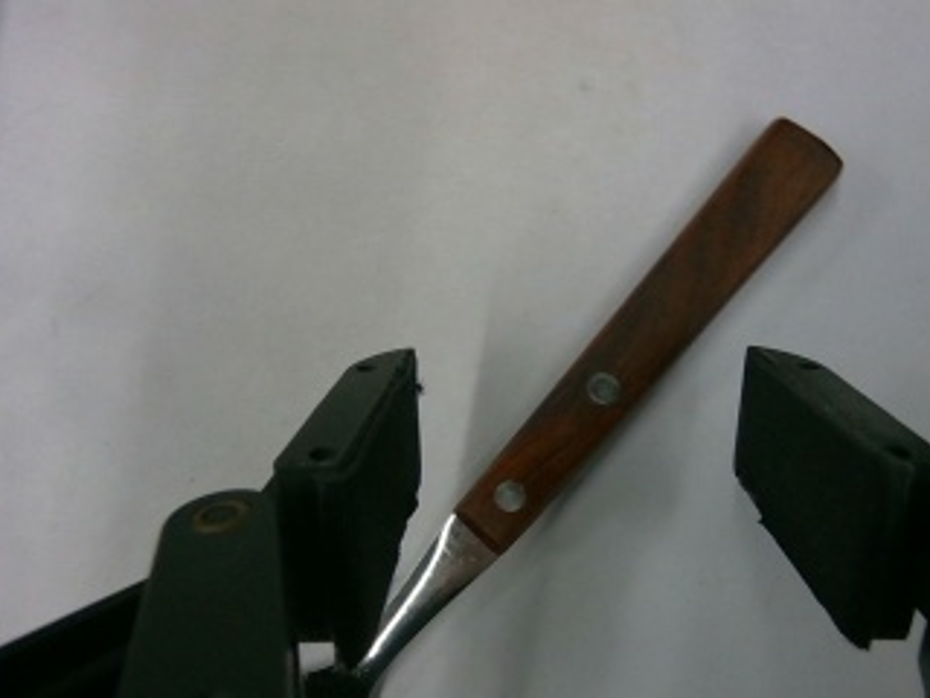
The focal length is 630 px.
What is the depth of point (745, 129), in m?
0.126
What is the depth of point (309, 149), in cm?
13.3
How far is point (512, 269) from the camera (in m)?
0.129
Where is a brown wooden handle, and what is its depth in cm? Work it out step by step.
Pixel: (786, 170)
Edge pixels: (473, 528), (814, 138)
Size in pixels = √((814 - 473)² + (528 - 138)²) = 518 px
Real size ≈ 9.7 cm
Distance = focal length · real size / size in pixels = 630 · 9.7 / 518 = 11.8 cm
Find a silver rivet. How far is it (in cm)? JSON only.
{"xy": [507, 495], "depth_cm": 12.0}
